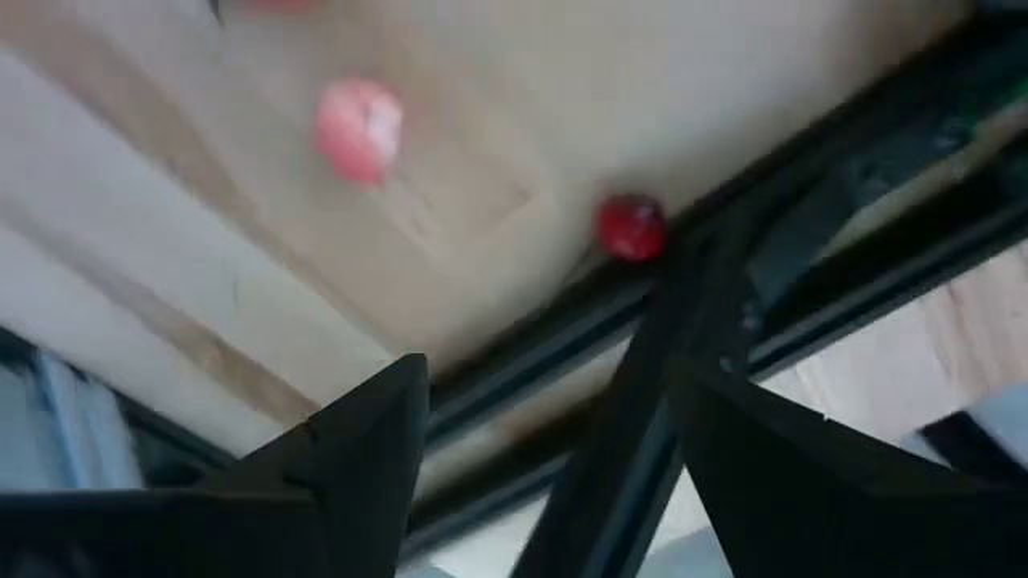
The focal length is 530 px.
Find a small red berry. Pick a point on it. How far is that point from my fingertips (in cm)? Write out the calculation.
Where the fingertips would meet: at (562, 376), depth ≈ 10.9 cm
Small red berry: at (630, 227), depth ≈ 16.6 cm
Ahead = object depth - fingertip depth = 16.6 - 10.9 = 5.7 cm
Right of the fingertips ≈ 2.7 cm
Down from the fingertips ≈ -3.7 cm
Distance = √(ahead² + right² + down²) = √(5.7² + 2.7² + (-3.7)²) = 7.3 cm
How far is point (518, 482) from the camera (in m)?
0.229
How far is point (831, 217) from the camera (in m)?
0.152
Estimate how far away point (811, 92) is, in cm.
16.1
